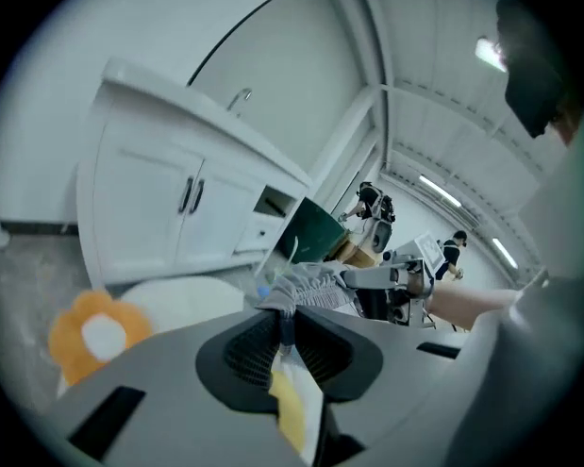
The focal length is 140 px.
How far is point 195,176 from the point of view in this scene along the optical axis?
37.1 centimetres

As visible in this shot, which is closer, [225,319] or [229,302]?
[225,319]

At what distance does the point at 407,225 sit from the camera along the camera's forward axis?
3.48m

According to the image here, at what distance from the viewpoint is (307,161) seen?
62.12 inches

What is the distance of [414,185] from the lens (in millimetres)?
3318

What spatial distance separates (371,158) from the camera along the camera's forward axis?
9.301 ft

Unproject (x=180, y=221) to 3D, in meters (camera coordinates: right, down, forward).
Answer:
(-0.384, -0.044, 0.414)

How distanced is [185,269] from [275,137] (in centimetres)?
116.3

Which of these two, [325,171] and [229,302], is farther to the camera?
[325,171]

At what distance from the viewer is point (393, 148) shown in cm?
251.2

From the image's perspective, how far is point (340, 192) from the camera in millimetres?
2583

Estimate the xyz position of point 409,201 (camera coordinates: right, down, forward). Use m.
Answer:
(3.434, -0.939, 3.433)

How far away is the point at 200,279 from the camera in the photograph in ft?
1.70

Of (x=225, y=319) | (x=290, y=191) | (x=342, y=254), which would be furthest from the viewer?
(x=342, y=254)

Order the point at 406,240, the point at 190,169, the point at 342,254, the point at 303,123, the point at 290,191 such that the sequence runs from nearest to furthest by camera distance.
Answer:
1. the point at 190,169
2. the point at 290,191
3. the point at 303,123
4. the point at 342,254
5. the point at 406,240

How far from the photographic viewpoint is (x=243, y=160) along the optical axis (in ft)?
1.50

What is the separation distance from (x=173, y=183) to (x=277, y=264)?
1162mm

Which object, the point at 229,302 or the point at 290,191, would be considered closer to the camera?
the point at 229,302

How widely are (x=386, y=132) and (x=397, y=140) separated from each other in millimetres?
346

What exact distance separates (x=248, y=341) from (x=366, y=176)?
141.25 inches

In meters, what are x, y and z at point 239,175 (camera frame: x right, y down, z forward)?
(-0.193, -0.216, 0.481)

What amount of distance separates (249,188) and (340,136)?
5.280ft

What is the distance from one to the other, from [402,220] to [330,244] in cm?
354.7
